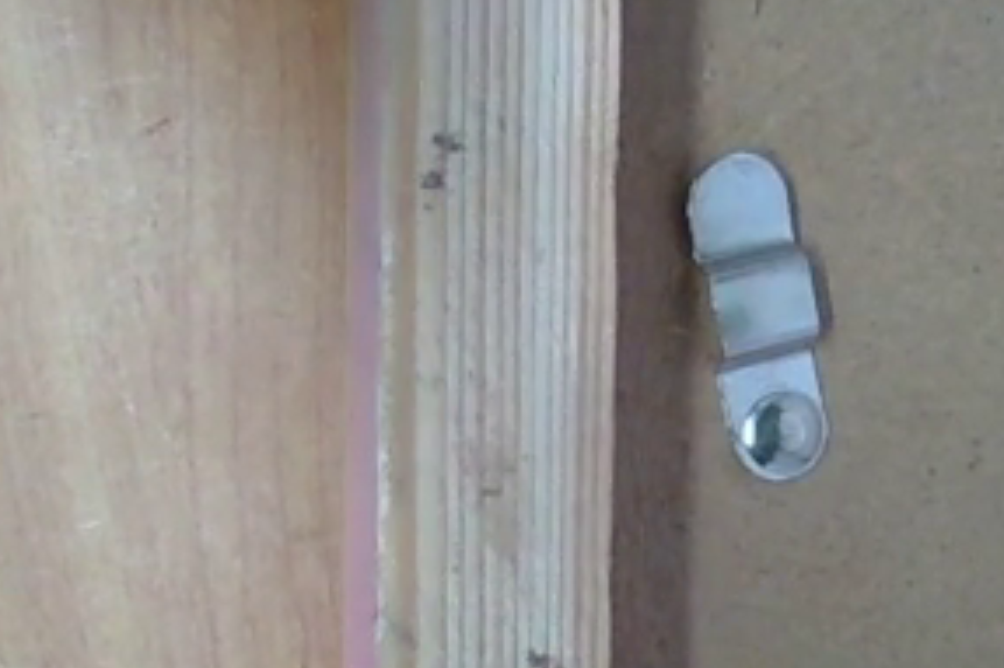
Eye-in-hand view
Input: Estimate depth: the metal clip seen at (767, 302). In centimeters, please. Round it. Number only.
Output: 16
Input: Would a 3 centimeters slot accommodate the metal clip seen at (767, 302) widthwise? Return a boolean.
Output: True
